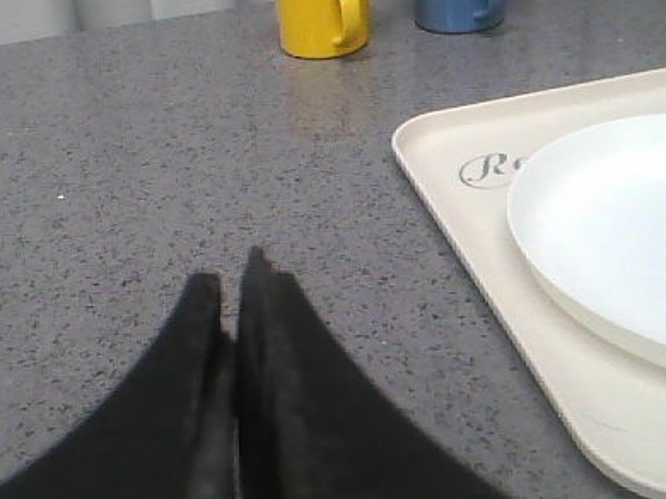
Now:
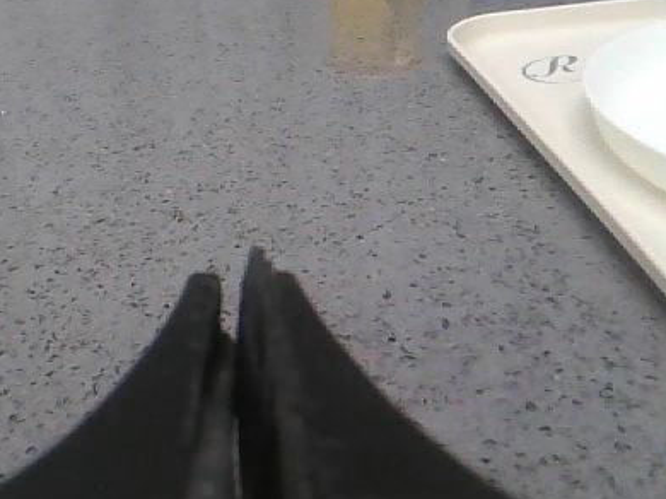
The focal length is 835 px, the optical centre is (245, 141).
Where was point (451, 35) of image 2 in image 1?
[395, 140]
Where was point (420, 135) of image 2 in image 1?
[373, 257]
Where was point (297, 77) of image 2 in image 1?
[262, 189]
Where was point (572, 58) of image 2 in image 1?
[503, 157]
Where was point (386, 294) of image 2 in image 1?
hidden
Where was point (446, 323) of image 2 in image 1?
hidden
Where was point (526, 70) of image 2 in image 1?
[462, 174]
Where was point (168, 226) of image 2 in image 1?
hidden
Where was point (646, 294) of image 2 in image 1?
[559, 431]
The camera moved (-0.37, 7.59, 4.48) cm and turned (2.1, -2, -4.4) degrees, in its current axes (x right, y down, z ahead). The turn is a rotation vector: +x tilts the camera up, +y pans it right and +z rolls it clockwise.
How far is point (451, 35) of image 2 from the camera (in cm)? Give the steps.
In image 1: (395, 140)
Lens distortion: small
Corrected for the turn = (395, 140) rotated by (-2.1, 2, 4.4) degrees = (424, 183)
Shift in y = 183 − 35 = 148 px
Pixels from centre = 183 − 141 = 42 px
Depth = (focal length × move down − pixels from centre × move ahead) ÷ shift = (835 × 7.59 − 42 × 4.48) ÷ 148 = (6337.65 − 188.16) ÷ 148 = 6149.49 ÷ 148 = 41.6 cm
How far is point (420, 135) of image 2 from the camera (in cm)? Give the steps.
In image 1: (373, 257)
Lens distortion: small
Corrected for the turn = (373, 257) rotated by (-2.1, 2, 4.4) degrees = (393, 300)
Shift in y = 300 − 135 = 165 px
Pixels from centre = 300 − 141 = 159 px
Depth = (focal length × move down − pixels from centre × move ahead) ÷ shift = (835 × 7.59 − 159 × 4.48) ÷ 165 = (6337.65 − 712.32) ÷ 165 = 5625.33 ÷ 165 = 34.1 cm
